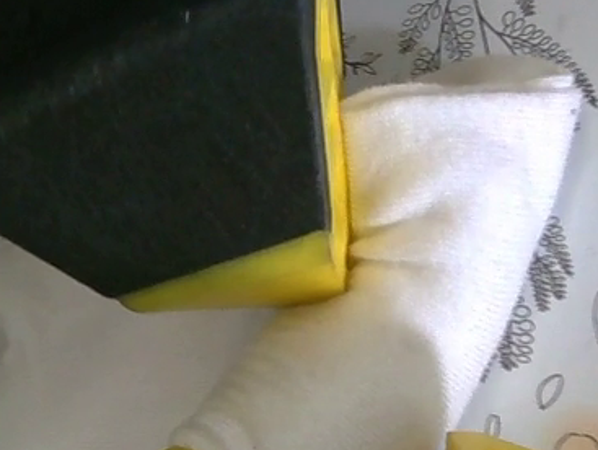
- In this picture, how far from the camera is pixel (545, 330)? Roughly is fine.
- 11 centimeters
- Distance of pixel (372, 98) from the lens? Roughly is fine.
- 10 centimeters
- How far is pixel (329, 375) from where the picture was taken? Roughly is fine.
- 9 centimeters
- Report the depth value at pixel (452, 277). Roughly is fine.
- 10 centimeters
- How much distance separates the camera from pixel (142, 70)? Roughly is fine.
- 7 centimeters
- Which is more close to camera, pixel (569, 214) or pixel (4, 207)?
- pixel (4, 207)
